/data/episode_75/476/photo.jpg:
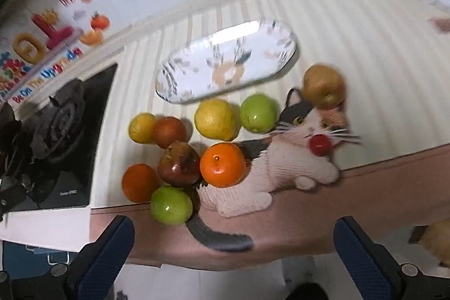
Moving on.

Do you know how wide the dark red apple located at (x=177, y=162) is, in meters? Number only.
0.06
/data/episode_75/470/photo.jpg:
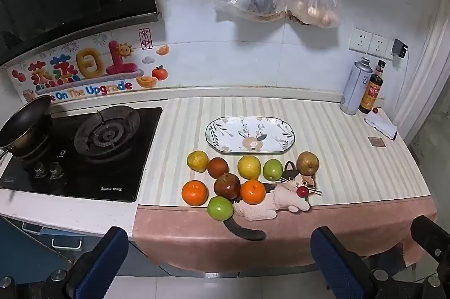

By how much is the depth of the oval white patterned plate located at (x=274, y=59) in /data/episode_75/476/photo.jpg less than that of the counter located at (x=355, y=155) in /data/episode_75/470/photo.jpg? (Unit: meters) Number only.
0.24
